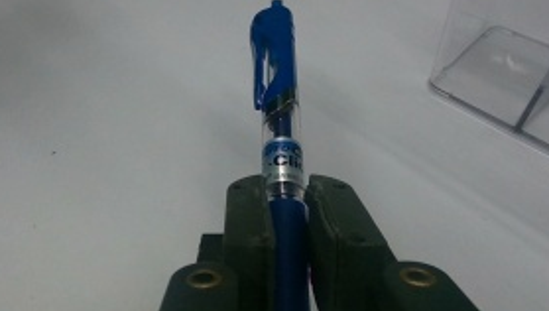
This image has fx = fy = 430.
Which one is farther, camera-wise: pixel 455,42 or pixel 506,180?
Pixel 455,42.

So how far away from us is pixel 518,245 in this picture? I need it in meters.
0.149 m.

What's the range from the camera to pixel 404,60? I need it in meters.
0.211 m.

How far away from the viewer does pixel 504,233 sit? I need it in meters.
0.152 m.

Depth reading at pixel 361,16? I need it in meters.
0.233 m.

